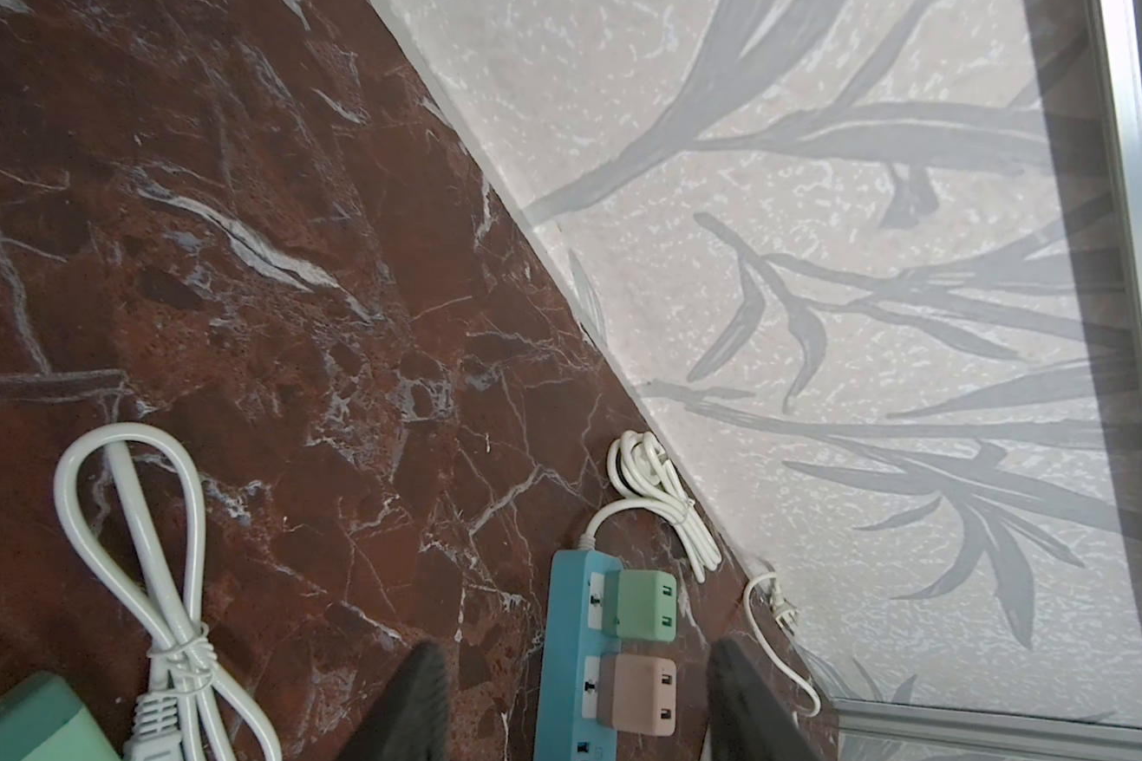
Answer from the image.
Range to the green plug located at (642, 597)? In centimetres, please. Answer: ~39.9 centimetres.
Planning a pinch grasp on the green plug located at (642, 597): how wide is it? In centimetres, please. Answer: ~5.0 centimetres.
